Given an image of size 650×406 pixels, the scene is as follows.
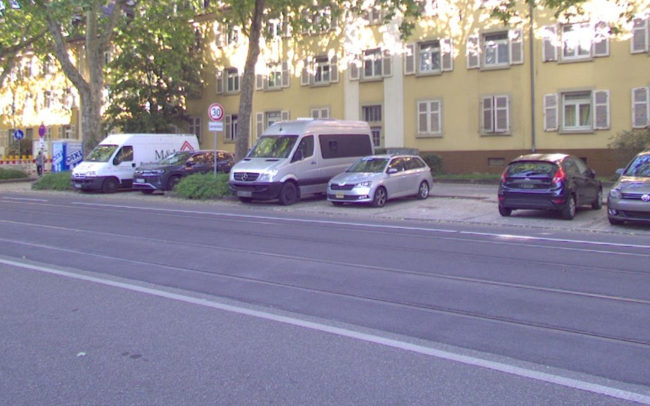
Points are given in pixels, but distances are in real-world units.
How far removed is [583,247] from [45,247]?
8.29 meters

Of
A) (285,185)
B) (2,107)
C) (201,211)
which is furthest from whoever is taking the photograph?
(2,107)

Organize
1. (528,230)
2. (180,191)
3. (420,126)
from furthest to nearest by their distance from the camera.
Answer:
(420,126) > (180,191) > (528,230)

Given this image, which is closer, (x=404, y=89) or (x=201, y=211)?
(x=201, y=211)

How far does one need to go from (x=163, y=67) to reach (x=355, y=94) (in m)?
12.7

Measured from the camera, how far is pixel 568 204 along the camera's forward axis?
14.1 meters

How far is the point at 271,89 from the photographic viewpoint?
3641 centimetres

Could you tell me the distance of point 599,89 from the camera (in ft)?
83.5

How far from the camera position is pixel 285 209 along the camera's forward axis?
58.9 feet

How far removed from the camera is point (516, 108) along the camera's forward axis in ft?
90.5

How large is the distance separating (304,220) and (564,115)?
664 inches

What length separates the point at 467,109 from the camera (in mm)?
28945

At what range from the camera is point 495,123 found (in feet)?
91.7

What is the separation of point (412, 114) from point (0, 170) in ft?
91.9

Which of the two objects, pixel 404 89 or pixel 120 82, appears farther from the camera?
pixel 120 82

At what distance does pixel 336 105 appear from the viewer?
110ft

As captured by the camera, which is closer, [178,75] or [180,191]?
[180,191]

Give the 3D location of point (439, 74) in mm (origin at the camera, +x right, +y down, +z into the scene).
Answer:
(5523, -6048, 29628)

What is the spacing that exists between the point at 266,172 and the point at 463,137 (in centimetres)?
1407

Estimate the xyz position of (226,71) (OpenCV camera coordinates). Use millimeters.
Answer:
(-6310, -8095, 38515)

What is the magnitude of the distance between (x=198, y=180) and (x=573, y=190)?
40.5 ft

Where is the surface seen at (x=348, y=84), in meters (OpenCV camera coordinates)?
(1.24, -6.18, 32.72)

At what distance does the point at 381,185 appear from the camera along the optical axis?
17.7m
